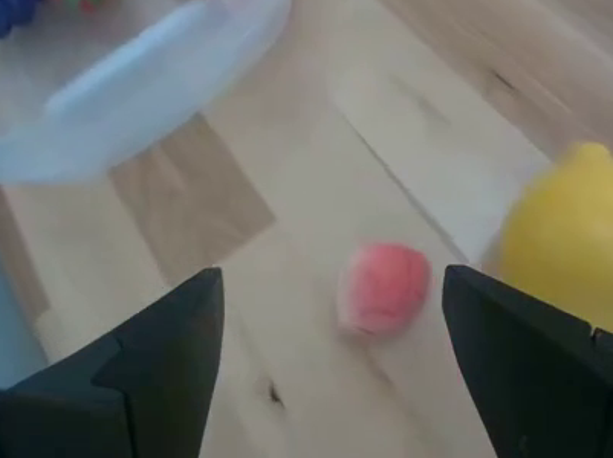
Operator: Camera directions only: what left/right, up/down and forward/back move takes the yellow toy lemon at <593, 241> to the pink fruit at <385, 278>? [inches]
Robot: left: 1.8 inches; down: 0.5 inches; forward: 0.9 inches
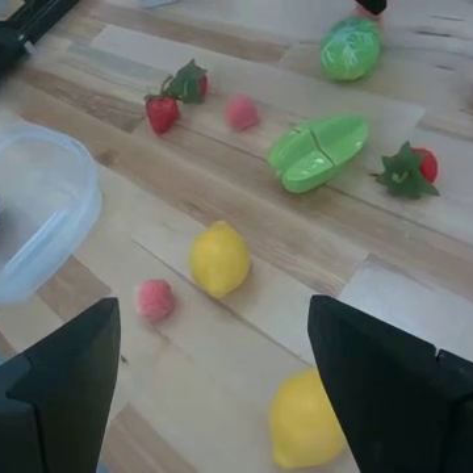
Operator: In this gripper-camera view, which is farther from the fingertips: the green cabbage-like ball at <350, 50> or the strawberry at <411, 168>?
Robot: the green cabbage-like ball
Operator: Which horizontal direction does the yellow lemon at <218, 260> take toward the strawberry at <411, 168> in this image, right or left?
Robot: right
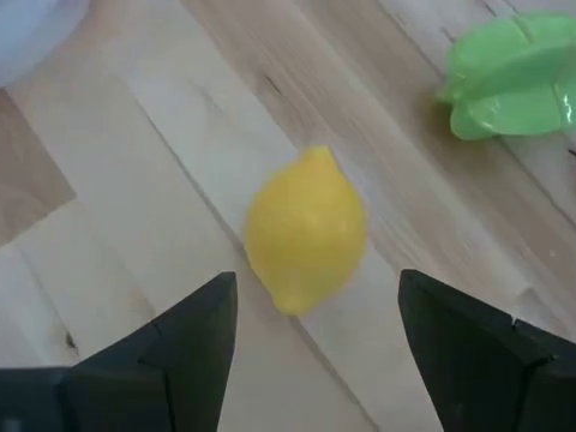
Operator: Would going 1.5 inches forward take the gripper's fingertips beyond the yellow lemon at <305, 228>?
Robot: yes
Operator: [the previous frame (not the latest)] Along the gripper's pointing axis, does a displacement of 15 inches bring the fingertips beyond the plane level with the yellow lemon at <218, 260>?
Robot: yes
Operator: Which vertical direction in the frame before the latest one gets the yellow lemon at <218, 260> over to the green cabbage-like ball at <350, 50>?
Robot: up
